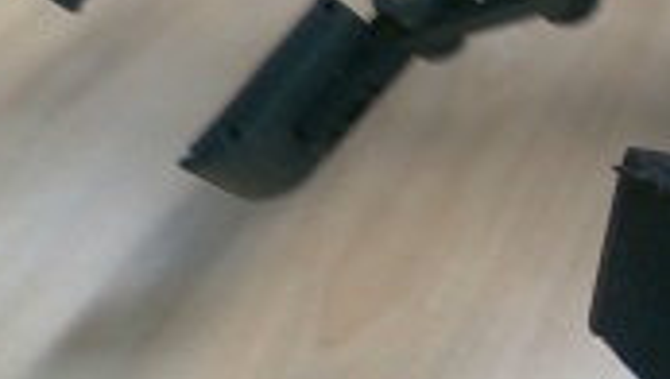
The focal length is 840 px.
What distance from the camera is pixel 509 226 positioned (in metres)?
0.287

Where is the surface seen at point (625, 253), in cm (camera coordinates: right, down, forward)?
(3.1, 0.7, 9.8)

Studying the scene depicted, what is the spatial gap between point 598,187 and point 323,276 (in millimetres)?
106

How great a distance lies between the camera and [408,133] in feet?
1.008

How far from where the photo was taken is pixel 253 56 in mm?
319

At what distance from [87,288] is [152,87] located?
89mm

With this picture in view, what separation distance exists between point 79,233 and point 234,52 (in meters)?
0.102

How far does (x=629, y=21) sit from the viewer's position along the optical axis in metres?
0.374

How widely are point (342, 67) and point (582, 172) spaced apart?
0.598 feet

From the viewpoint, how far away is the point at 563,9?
14.7cm

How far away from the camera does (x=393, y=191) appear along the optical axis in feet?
0.944

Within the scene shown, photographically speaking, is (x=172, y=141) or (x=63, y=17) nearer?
(x=172, y=141)

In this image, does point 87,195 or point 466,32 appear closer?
point 466,32

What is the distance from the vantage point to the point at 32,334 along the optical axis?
22.6 cm

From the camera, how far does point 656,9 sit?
38.3 cm

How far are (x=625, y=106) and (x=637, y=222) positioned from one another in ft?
0.837

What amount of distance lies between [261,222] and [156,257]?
36 millimetres

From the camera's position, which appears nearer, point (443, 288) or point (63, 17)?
point (443, 288)

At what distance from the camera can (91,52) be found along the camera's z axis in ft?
0.995

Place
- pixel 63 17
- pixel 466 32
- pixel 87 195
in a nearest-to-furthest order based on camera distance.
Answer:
1. pixel 466 32
2. pixel 87 195
3. pixel 63 17

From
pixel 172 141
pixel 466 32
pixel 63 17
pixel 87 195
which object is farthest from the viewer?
pixel 63 17

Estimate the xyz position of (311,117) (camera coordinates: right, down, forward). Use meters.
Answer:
(-0.005, -0.013, 0.150)

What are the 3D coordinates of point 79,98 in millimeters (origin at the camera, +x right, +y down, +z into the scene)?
(-91, -32, 287)
